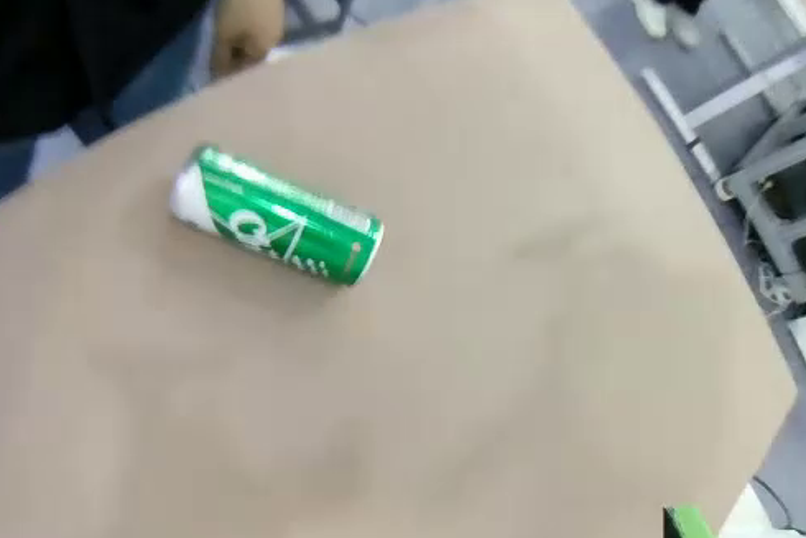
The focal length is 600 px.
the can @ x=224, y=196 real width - 4.6 cm
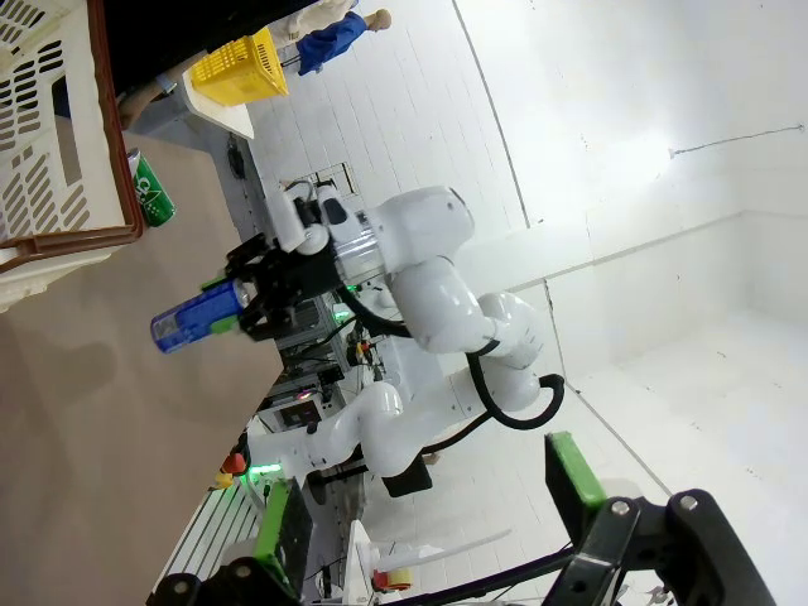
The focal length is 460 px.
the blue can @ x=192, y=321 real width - 5.0 cm
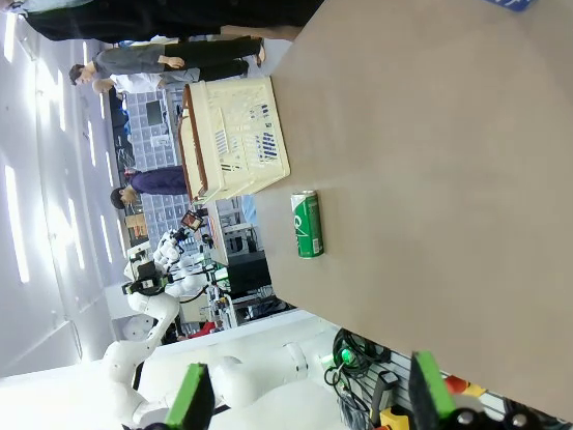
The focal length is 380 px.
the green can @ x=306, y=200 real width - 5.1 cm
